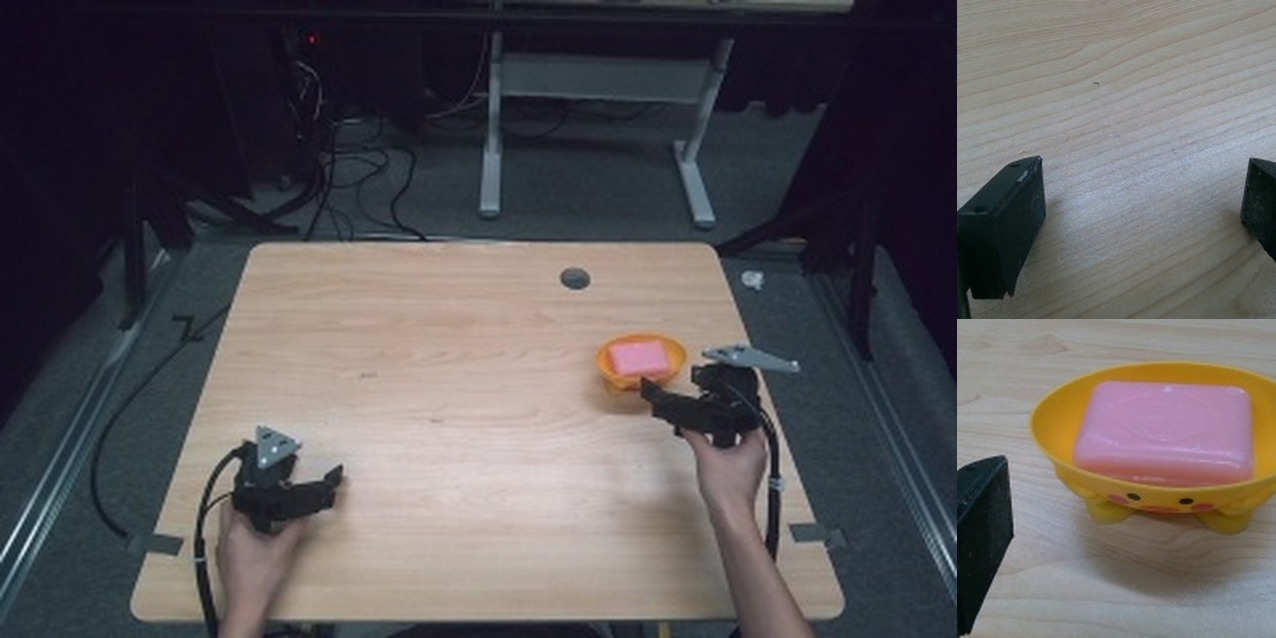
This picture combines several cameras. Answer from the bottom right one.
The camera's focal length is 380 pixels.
**Question:** What's the distance to the pink soap bar seen at column 1167, row 431 from the camera position (mm)? Roughly is fine. Write numbers in words.
**Answer:** one hundred sixty-six millimetres

**Question:** What's the distance to the surface at column 1126, row 446 from the camera position (mm)? Roughly is fine. Write numbers in words.
**Answer:** one hundred sixty-three millimetres

**Question:** What's the distance to the surface at column 1250, row 501 from the camera position (mm)? Roughly is fine. Write numbers in words.
**Answer:** one hundred fifty-eight millimetres

**Question:** What's the distance to the surface at column 1243, row 586 from the camera position (mm)? Roughly is fine. Write numbers in words.
**Answer:** one hundred seventy-nine millimetres

